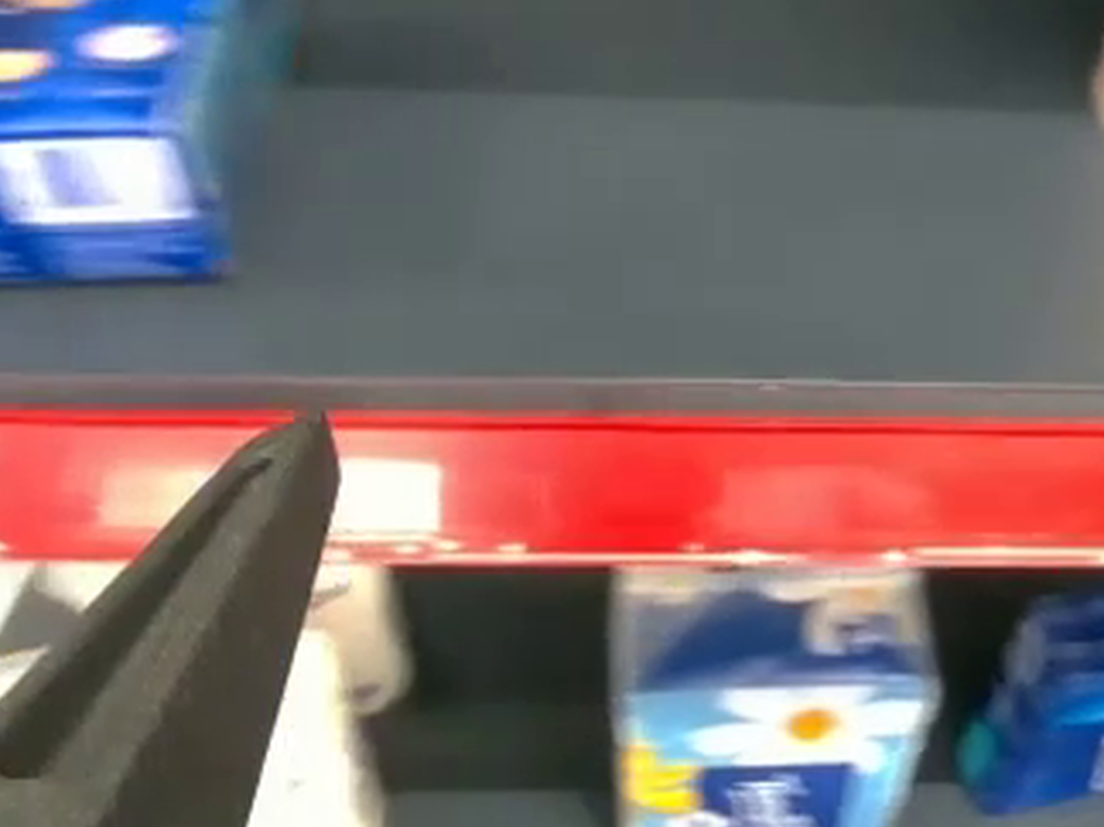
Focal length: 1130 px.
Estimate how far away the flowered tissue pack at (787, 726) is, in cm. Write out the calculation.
Actual size ≈ 14.1 cm
Edges: (616, 726), (927, 726)
Size in the image = 927 - 616 = 311 px
Depth = focal length * actual size / size in the image = 1130 * 14.1 / 311 = 51.2 cm
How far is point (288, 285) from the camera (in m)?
0.311
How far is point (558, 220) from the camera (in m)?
0.334
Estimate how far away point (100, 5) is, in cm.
30.4
